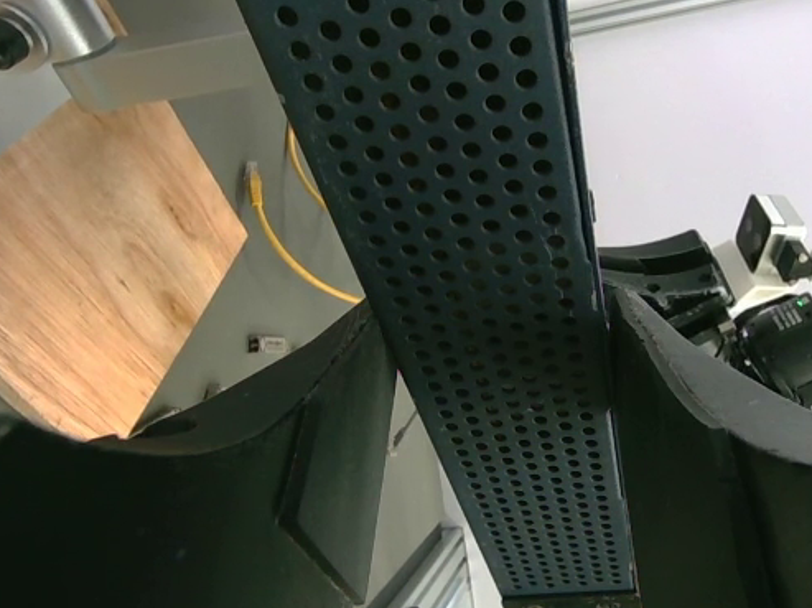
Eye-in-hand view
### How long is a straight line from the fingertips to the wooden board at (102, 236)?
34.2 cm

